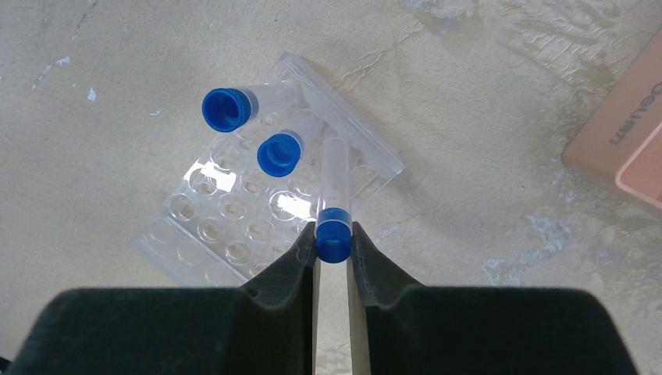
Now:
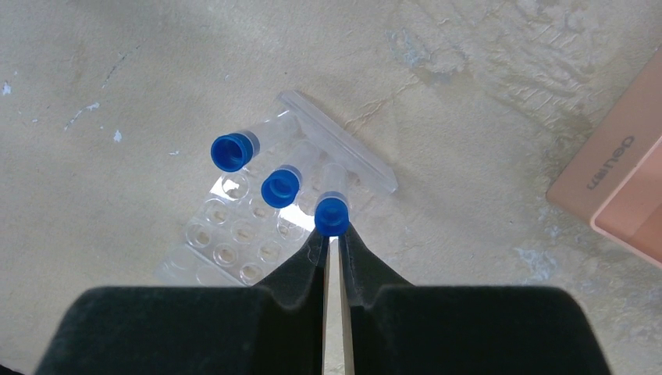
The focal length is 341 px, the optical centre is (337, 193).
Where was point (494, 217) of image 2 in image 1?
[505, 182]
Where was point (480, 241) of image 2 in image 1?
[489, 209]
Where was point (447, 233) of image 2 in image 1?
[453, 200]
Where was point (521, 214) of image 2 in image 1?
[534, 178]
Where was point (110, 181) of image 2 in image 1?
[86, 146]
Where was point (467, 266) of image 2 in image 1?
[474, 236]
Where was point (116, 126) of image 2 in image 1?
[90, 83]
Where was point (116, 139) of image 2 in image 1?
[90, 98]
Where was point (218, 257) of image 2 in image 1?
[203, 232]
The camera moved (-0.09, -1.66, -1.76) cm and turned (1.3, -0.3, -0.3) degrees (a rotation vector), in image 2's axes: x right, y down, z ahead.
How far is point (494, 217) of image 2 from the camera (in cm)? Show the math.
Same point in image 1: (505, 182)
Lens distortion: small
Without the rotation = (505, 182) rotated by (-1.3, 0.3, 0.3) degrees = (507, 191)
Parallax in y = 191 - 217 = -26 px
Pixels from centre = 191 - 193 = -2 px
Depth = (focal length · move down - pixels from centre · move ahead) / parallax = (341 · (-1.66) - (-2) · (-1.76)) / (-26) = (-566.06 - 3.52) / (-26) = -569.58 / (-26) = 21.9 cm
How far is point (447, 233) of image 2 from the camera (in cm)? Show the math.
Same point in image 1: (453, 200)
Lens distortion: small
Without the rotation = (453, 200) rotated by (-1.3, 0.3, 0.3) degrees = (455, 208)
Parallax in y = 208 - 233 = -25 px
Pixels from centre = 208 - 193 = 15 px
Depth = (focal length · move down - pixels from centre · move ahead) / parallax = (341 · (-1.66) - 15 · (-1.76)) / (-25) = (-566.06 - (-26.4)) / (-25) = -539.66 / (-25) = 21.6 cm
